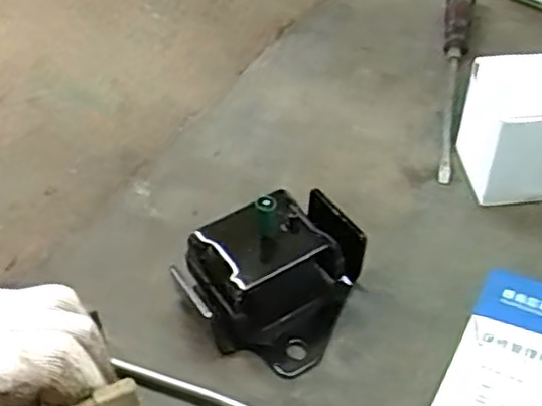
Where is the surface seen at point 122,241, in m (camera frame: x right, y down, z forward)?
(-0.103, 0.027, 0.488)

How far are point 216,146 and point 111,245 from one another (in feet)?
0.381

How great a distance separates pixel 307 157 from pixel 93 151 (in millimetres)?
183

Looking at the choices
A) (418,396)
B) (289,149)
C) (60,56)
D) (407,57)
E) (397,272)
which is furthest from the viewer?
(60,56)

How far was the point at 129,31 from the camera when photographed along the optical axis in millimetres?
731

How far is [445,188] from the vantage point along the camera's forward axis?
0.505 meters

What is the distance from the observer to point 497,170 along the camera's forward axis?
18.46 inches

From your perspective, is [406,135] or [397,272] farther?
[406,135]

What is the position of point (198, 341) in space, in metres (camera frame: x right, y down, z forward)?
(-0.043, 0.083, 0.422)

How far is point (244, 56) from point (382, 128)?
0.589 feet

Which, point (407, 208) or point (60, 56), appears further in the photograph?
point (60, 56)

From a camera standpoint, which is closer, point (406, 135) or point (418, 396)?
point (418, 396)

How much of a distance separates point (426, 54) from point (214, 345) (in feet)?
1.107

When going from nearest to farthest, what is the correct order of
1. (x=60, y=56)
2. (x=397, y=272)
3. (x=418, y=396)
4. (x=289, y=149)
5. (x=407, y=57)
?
(x=418, y=396)
(x=397, y=272)
(x=289, y=149)
(x=407, y=57)
(x=60, y=56)

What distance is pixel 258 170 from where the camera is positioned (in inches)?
20.44

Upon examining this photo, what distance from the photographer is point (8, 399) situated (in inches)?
10.85

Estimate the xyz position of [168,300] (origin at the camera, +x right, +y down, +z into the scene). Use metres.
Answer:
(-0.065, 0.062, 0.448)

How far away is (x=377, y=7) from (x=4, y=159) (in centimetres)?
37.7

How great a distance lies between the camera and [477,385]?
39.0 cm

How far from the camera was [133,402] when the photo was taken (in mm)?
296

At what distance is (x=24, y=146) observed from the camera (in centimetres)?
59.2

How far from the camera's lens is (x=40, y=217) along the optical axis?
0.522 metres

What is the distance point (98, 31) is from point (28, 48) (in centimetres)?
7.4
